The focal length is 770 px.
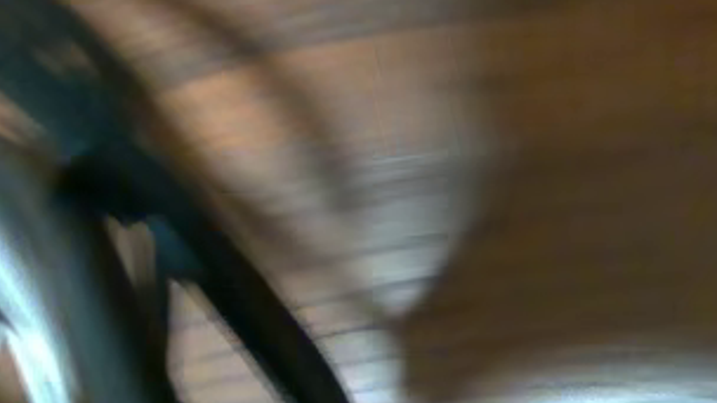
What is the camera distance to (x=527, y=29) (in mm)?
88

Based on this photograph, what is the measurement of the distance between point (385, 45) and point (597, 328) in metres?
0.04

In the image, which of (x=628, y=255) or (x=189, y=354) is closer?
(x=628, y=255)

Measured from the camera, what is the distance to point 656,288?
3.57 inches

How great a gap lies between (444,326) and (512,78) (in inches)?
1.33

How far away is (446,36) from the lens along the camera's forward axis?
0.09 metres

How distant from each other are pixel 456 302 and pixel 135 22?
57mm

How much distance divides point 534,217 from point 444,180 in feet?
0.04

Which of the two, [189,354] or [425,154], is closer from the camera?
[425,154]

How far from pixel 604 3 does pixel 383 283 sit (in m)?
0.04

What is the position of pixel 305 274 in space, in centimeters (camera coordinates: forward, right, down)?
(10.8, -0.7, 1.0)

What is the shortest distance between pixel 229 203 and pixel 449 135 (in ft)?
0.11

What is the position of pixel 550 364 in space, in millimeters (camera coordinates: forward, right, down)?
(98, 25, 21)

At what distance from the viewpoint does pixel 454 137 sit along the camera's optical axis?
0.311ft

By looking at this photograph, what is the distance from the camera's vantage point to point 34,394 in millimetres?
136

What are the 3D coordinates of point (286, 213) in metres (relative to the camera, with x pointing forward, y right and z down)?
(0.106, -0.010, 0.002)

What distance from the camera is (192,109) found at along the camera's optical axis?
4.21 inches

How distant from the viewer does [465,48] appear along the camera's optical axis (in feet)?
0.30

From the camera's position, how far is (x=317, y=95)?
0.327 feet

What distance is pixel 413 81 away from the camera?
0.10 metres
